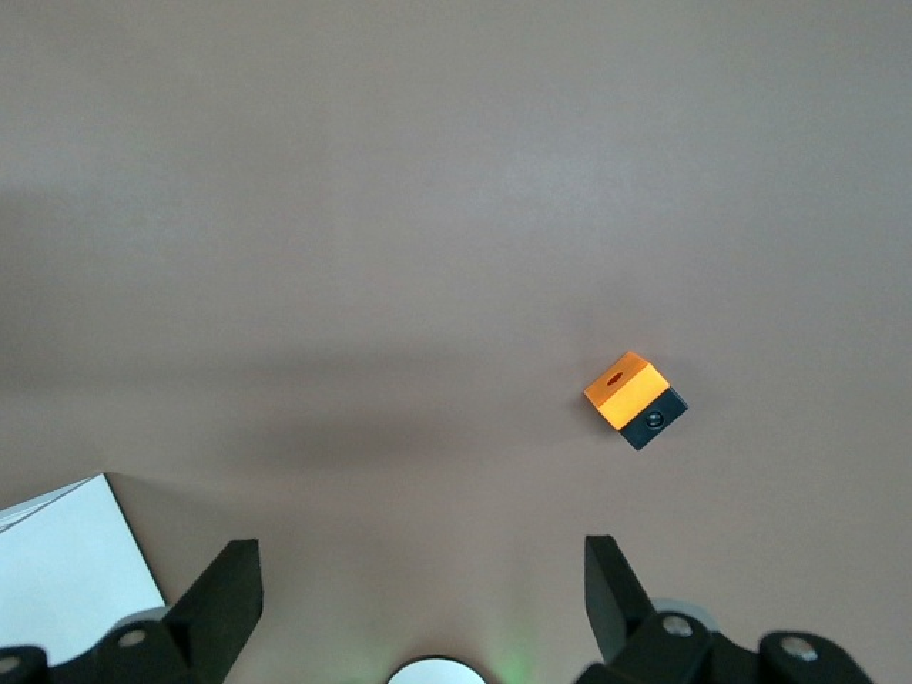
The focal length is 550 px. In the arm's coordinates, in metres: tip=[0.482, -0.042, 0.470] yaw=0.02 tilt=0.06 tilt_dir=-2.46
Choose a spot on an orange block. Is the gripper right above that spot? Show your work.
Orange block: at (627, 388)
Going straight down, the gripper lands at: (464, 334)
Gap right in the image ≈ 0.170 m
Gap up in the image ≈ -0.048 m
Image right, in the arm's axes = (cos(yaw), sin(yaw)) = (cos(0.02), sin(0.02)) = (1.000, 0.020)
Image up, in the arm's axes = (-sin(yaw), cos(yaw)) = (-0.020, 1.000)
Move = gap right × image right + gap up × image up = 0.170 × (1.000, 0.020) + (-0.048) × (-0.020, 1.000) = (0.171, -0.045) m
Target = tip + move = (0.482, -0.042) + (0.171, -0.045) = (0.653, -0.087) m
Distance to move = √(0.171² + (-0.045)²) = 0.177 m
Lined up (within 0.02 m)? 0.177 ≥ 0.02, so no
